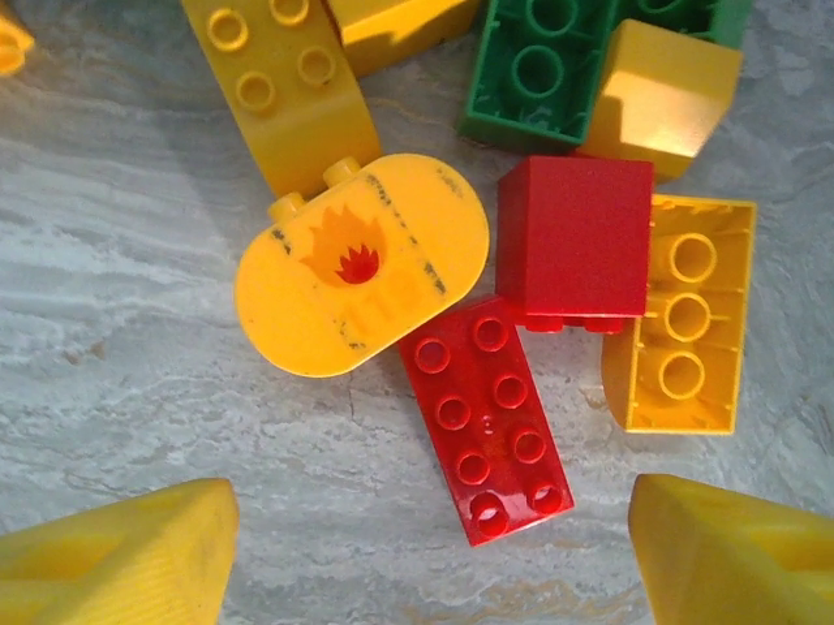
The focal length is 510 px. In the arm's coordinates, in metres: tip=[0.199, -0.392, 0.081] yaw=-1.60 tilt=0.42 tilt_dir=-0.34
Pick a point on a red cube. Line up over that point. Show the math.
Red cube: pixel (576, 241)
Spot straight below the gripper: (402, 419)
Error right in the picture ≈ 0.040 m
Error up in the picture ≈ 0.050 m
Picture right, in the arm's axes = (cos(yaw), sin(yaw)) = (cos(-1.60), sin(-1.60)) = (-0.029, -1.000)
Picture up, in the arm's axes = (-sin(yaw), cos(yaw)) = (1.000, -0.029)
Move = error right · picture right + error up · picture up = 0.040 · (-0.029, -1.000) + 0.050 · (1.000, -0.029) = (0.049, -0.041) m
Goal = tip + move = (0.199, -0.392) + (0.049, -0.041) = (0.248, -0.433) m
Length of the move = √(0.049² + (-0.041)²) = 0.064 m
Lined up to begin with (within 0.02 m)? 0.064 ≥ 0.02, so no
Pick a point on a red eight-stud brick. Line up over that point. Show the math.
Red eight-stud brick: pixel (485, 417)
Spot straight below the gripper: (402, 419)
Error right in the picture ≈ 0.020 m
Error up in the picture ≈ 0.005 m
Picture right, in the arm's axes = (cos(yaw), sin(yaw)) = (cos(-1.60), sin(-1.60)) = (-0.029, -1.000)
Picture up, in the arm's axes = (-sin(yaw), cos(yaw)) = (1.000, -0.029)
Move = error right · picture right + error up · picture up = 0.020 · (-0.029, -1.000) + 0.005 · (1.000, -0.029) = (0.004, -0.020) m
Goal = tip + move = (0.199, -0.392) + (0.004, -0.020) = (0.203, -0.412) m
Length of the move = √(0.004² + (-0.020)²) = 0.02040 m
Lined up to begin with (within 0.02 m)? 0.02040 ≥ 0.02, so no
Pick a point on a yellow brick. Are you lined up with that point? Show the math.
Yellow brick: pixel (682, 332)
Spot straight below the gripper: (402, 419)
Error right in the picture ≈ 0.075 m
Error up in the picture ≈ 0.026 m
Picture right, in the arm's axes = (cos(yaw), sin(yaw)) = (cos(-1.60), sin(-1.60)) = (-0.029, -1.000)
Picture up, in the arm's axes = (-sin(yaw), cos(yaw)) = (1.000, -0.029)
Move = error right · picture right + error up · picture up = 0.075 · (-0.029, -1.000) + 0.026 · (1.000, -0.029) = (0.024, -0.076) m
Goal = tip + move = (0.199, -0.392) + (0.024, -0.076) = (0.223, -0.468) m
Length of the move = √(0.024² + (-0.076)²) = 0.080 m
Lined up (within 0.02 m)? 0.080 ≥ 0.02, so no
